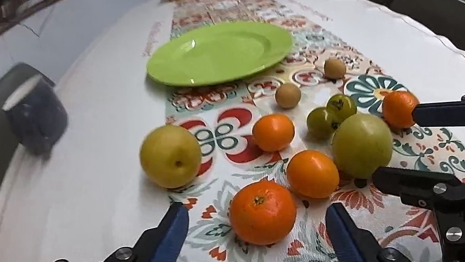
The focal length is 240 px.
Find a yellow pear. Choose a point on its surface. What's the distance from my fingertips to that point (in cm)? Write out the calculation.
Where the fingertips would meet: pixel (256, 206), depth ~ 13.1 cm
Yellow pear: pixel (170, 156), depth ~ 16.4 cm
Ahead = object depth - fingertip depth = 16.4 - 13.1 = 3.3 cm
Right of the fingertips ~ -6.1 cm
Down from the fingertips ~ -2.6 cm
Straight-line distance = sqrt(ahead**2 + right**2 + down**2) = sqrt(3.3**2 + (-6.1)**2 + (-2.6)**2) = 7.4 cm
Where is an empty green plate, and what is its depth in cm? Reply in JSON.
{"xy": [220, 57], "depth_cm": 33.9}
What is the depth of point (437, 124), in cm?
14.9
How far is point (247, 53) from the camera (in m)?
0.339
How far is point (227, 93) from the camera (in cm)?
27.9
